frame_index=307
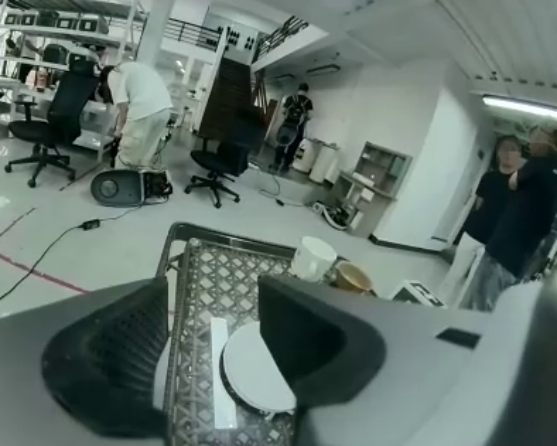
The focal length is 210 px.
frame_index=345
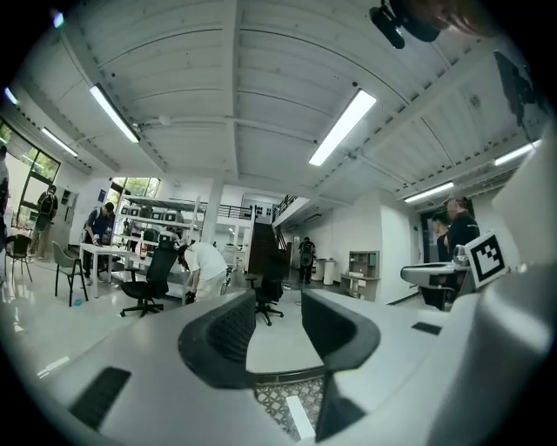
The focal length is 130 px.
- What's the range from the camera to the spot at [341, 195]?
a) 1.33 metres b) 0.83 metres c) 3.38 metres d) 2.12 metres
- c)
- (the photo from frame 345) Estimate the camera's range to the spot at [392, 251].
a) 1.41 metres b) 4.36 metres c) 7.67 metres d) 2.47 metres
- d)
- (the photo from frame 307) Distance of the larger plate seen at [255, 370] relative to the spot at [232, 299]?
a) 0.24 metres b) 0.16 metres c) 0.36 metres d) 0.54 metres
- b)
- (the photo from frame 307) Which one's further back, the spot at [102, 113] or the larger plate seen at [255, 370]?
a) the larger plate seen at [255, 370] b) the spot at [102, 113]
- b)
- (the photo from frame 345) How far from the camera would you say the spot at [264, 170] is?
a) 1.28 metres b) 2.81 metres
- b)
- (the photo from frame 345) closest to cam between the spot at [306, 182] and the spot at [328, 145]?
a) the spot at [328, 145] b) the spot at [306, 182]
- a)
